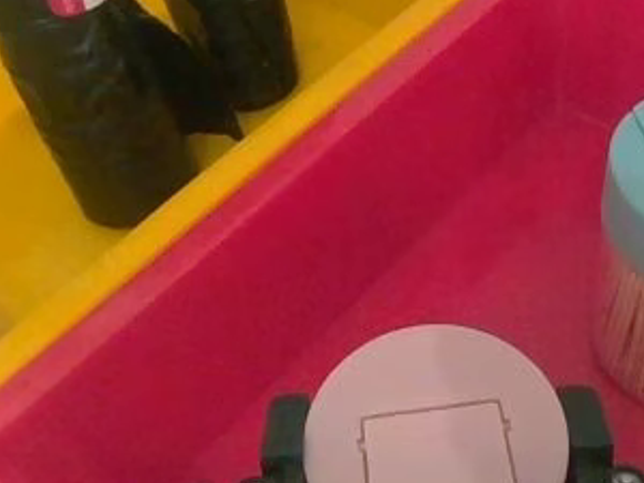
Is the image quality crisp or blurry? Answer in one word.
Blurry
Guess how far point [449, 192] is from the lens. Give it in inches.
Approx. 11.0 inches
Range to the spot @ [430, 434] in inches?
Approx. 5.9 inches
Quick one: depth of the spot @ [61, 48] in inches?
Approx. 9.6 inches
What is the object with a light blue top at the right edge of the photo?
A container of toothpicks
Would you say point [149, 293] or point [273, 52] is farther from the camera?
Point [273, 52]
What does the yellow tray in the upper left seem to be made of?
It seems to be made of plastic.
